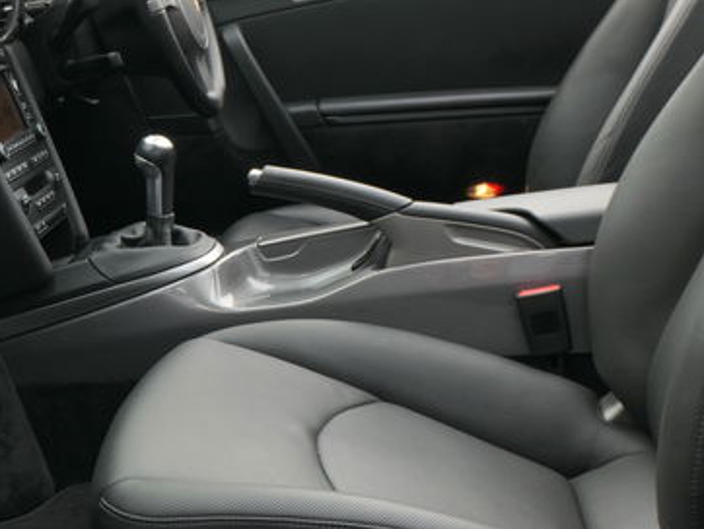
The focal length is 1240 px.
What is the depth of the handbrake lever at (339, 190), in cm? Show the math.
Endpoints: (247, 172), (406, 208)
Physical size ≈ 19.3 cm
Apparent size = √((406 − 247)² + (208 − 172)²) = 163 px
Depth = focal length × physical size / apparent size = 1240 × 19.3 / 163 = 146.8 cm
